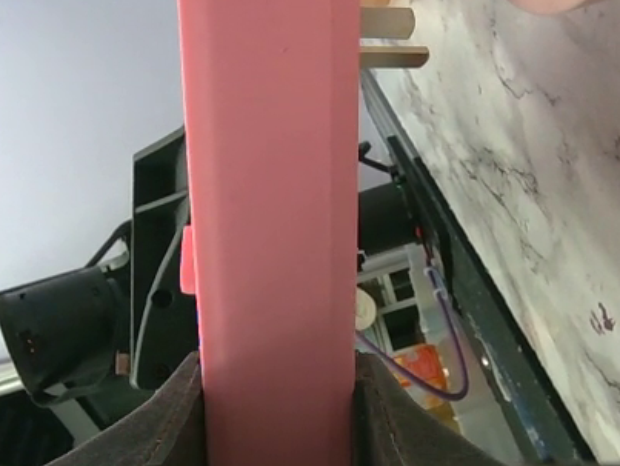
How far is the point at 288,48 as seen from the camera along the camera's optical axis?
0.106m

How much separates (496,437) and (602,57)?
0.491m

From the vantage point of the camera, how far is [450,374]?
2.694 ft

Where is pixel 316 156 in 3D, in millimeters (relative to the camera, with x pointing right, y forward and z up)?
(1, 109, 13)

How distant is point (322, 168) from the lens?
10.9 centimetres

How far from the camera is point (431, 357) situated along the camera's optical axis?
2.930 ft

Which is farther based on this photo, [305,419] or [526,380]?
[526,380]

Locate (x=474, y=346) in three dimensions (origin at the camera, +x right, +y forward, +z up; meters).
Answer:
(0.138, 0.497, -0.096)

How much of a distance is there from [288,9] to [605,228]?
0.117m

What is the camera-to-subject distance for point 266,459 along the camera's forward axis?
11.8 cm

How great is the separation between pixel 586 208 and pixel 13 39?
74.0cm

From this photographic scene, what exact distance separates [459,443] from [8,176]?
866 millimetres

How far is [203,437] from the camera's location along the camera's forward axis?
0.112 meters

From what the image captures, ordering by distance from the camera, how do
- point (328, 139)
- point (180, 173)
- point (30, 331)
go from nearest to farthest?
point (328, 139) → point (180, 173) → point (30, 331)

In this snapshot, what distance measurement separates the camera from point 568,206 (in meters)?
0.196

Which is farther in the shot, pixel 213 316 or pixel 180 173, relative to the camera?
pixel 180 173

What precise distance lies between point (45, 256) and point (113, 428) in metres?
0.886

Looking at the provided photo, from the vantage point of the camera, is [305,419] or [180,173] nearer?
[305,419]

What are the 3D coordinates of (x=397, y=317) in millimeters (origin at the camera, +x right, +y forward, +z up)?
(447, 3044, -432)

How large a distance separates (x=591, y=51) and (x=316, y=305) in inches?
3.79

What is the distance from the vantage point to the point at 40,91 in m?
0.771

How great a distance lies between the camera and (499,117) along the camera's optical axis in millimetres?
245

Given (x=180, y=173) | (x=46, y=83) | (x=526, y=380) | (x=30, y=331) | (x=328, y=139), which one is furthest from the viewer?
(x=46, y=83)
